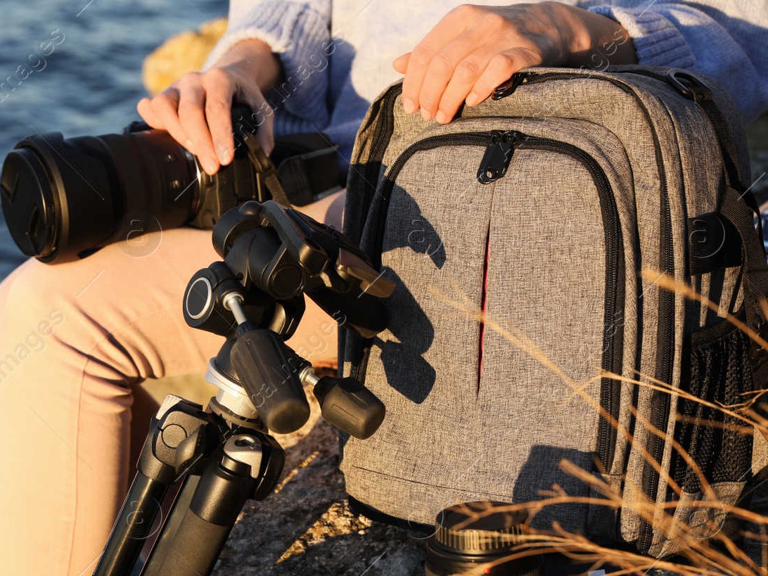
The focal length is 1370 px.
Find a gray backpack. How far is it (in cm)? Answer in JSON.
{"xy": [562, 303], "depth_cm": 119.0}
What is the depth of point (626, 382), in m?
1.18
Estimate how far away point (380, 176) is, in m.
1.29
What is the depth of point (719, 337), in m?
1.20
